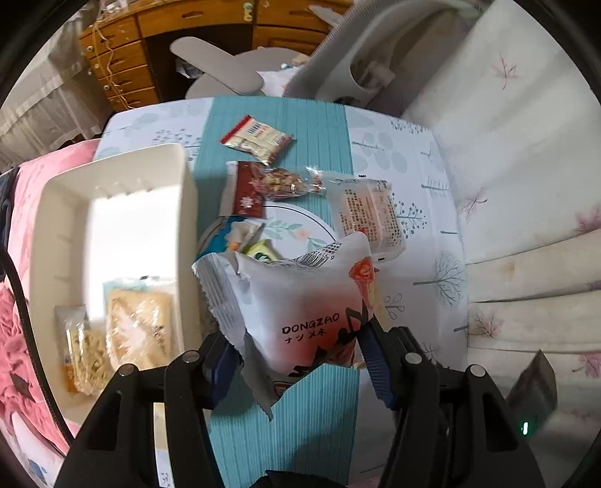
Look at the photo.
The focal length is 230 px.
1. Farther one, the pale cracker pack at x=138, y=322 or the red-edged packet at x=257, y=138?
red-edged packet
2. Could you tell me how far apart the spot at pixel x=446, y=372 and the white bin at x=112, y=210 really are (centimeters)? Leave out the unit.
39.2
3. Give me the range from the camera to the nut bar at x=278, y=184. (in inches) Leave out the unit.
10.6
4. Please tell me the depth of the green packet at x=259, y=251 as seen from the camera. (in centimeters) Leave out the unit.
26.3
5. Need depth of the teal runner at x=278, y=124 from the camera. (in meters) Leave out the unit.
0.323
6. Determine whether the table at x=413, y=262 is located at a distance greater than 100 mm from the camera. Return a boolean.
True
